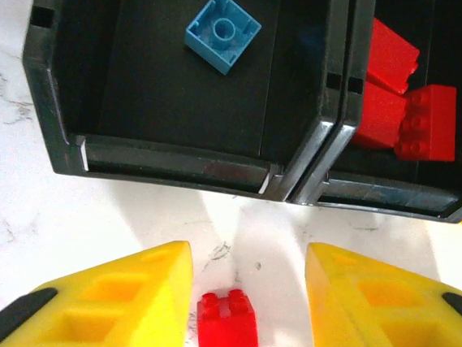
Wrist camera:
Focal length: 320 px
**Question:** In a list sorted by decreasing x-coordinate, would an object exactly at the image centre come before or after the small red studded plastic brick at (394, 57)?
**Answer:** after

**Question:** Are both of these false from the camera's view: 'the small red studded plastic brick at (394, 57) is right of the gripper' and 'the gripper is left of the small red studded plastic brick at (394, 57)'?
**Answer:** no

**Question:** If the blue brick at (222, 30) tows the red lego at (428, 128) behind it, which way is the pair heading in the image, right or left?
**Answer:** left

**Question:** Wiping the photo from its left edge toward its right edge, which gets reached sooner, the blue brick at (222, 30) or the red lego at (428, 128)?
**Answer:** the blue brick

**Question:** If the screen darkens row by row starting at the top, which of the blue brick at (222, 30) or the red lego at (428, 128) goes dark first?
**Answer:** the blue brick

